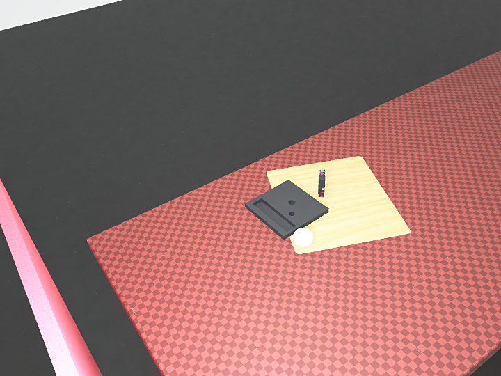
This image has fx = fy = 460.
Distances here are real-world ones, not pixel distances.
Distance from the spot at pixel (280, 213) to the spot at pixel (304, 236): 4.4 inches
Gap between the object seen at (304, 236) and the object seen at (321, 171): 5.4 inches
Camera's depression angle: 40°
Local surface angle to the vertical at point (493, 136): 90°
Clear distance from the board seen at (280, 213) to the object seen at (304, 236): 0.7 inches
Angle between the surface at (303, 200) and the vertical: 90°
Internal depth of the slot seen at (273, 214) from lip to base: 0.4 inches
